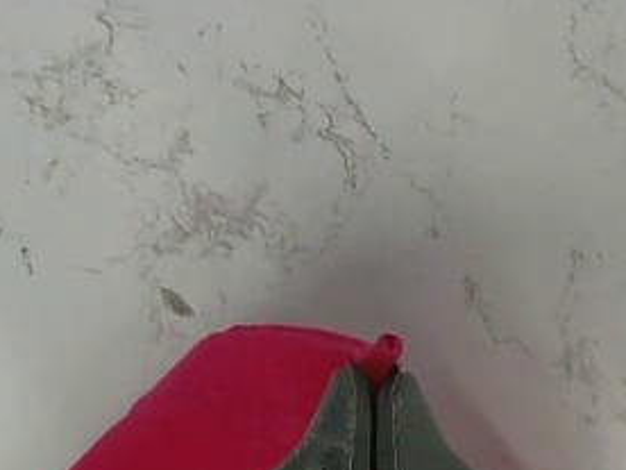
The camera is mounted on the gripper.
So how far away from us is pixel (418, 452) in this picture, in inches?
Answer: 4.1 in
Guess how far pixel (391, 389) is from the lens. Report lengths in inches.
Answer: 5.2 in
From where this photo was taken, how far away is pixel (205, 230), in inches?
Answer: 11.0 in
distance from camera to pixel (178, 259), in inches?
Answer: 11.0 in
